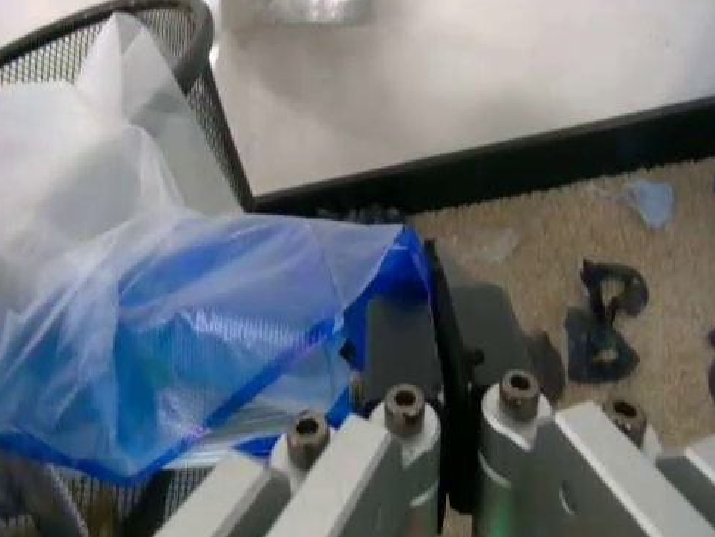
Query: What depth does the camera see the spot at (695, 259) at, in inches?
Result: 21.4
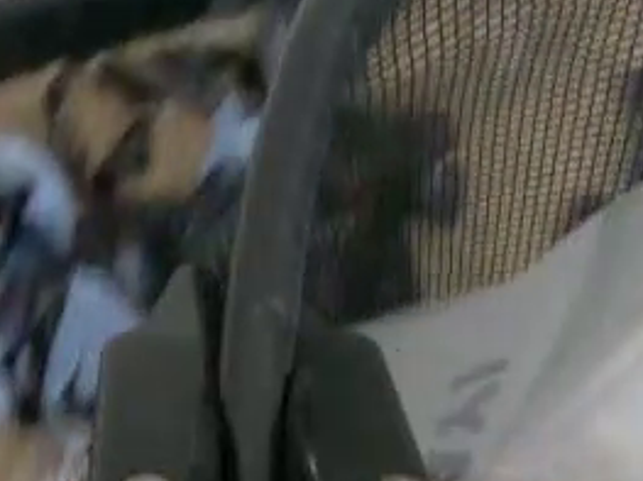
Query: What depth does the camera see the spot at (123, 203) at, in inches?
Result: 16.4
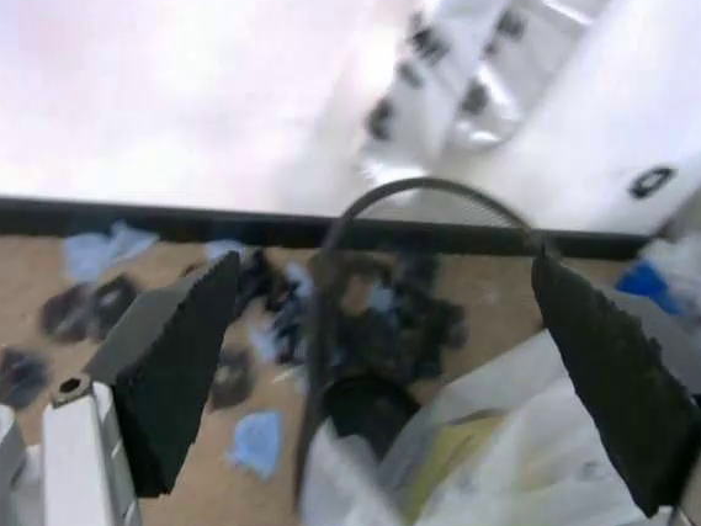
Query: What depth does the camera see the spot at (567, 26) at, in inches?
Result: 16.0
